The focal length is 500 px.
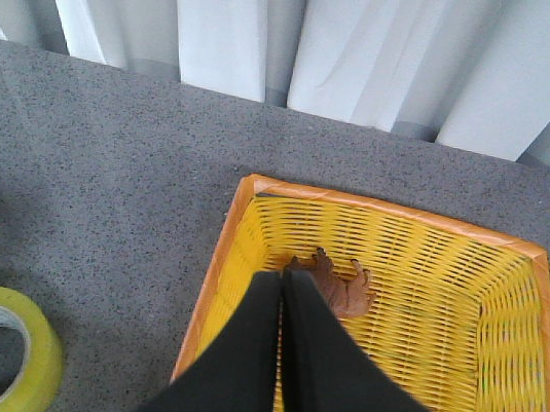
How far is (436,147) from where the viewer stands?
23.15 inches

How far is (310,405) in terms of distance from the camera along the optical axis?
65 mm

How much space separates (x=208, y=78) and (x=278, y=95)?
0.275 feet

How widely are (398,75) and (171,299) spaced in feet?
1.039

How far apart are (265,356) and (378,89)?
497 mm

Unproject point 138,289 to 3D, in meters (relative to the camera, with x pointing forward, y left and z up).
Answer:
(0.463, 0.123, -0.075)

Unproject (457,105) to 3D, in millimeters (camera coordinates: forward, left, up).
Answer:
(546, -199, 110)

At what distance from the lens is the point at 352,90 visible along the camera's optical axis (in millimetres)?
543

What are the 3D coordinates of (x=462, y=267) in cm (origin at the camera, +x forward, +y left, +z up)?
(47.7, -17.5, -5.8)

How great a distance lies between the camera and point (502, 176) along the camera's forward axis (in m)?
0.577

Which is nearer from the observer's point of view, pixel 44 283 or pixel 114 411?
pixel 114 411

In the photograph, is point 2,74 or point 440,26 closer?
point 440,26

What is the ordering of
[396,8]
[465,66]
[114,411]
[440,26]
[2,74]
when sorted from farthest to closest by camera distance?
[2,74] → [465,66] → [440,26] → [396,8] → [114,411]

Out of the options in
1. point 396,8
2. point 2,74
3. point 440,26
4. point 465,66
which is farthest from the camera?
point 2,74

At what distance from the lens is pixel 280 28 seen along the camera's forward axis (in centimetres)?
51.9

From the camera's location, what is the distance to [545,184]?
0.579m

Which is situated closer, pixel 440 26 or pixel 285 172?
pixel 440 26

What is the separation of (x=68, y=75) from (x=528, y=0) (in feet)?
1.561

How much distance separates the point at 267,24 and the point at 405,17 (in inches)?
5.40

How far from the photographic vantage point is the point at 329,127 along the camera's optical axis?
585mm

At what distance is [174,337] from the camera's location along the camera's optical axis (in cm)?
44.5

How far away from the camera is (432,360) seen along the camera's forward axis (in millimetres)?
452

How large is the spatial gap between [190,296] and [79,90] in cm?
27.5
